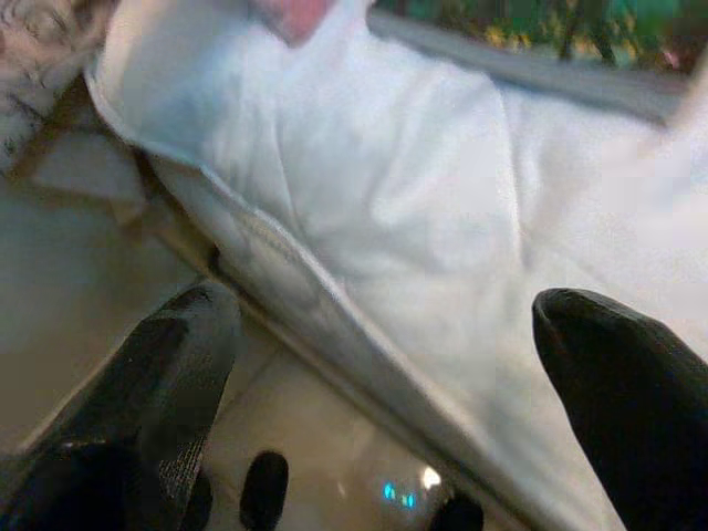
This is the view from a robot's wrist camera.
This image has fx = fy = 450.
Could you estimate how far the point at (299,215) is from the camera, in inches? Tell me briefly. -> The point at (299,215) appears at a camera distance of 9.6 inches.
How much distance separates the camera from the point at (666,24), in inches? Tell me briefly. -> From where the picture was taken, the point at (666,24) is about 6.8 inches away.
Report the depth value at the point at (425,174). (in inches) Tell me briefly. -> The depth of the point at (425,174) is 7.9 inches.
